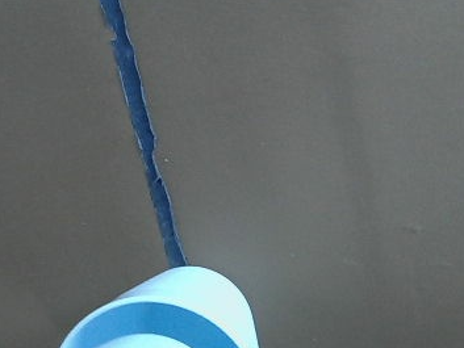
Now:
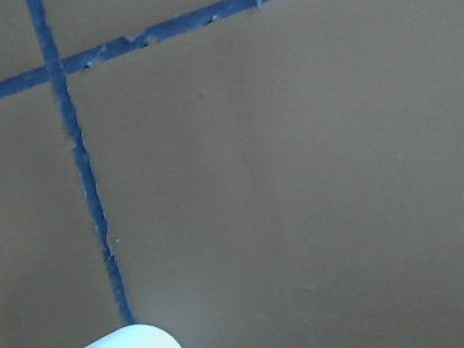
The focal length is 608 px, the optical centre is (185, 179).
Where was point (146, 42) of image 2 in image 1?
out of view
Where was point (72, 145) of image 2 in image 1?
[112, 35]
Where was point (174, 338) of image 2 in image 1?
[235, 284]
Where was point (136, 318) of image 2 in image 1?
[186, 258]
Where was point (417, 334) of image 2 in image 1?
out of view
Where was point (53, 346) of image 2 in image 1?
[79, 290]
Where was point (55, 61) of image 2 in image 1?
out of view
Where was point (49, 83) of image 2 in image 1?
out of view
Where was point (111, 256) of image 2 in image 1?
[157, 180]
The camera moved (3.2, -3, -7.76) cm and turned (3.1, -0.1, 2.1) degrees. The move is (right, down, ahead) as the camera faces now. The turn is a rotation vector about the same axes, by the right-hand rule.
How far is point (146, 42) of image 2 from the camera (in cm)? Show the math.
Match in image 1: out of view, so can't triangulate
Estimated depth ≈ 35.5 cm
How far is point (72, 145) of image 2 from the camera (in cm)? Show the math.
Match in image 1: (112, 35)
Lens distortion: small
Corrected for the turn = (112, 35) rotated by (-3.1, 0.1, -2.1) degrees = (109, 72)
Parallax in y = 72 − 145 = -73 px
Pixels from centre = 72 − 179 = -107 px
Depth = (focal length × move down − pixels from centre × move ahead) / parallax = (608 × (-3) − (-107) × (-7.76)) / (-73) = (-1824 − 830.32) / (-73) = -2654.32 / (-73) = 36.4 cm
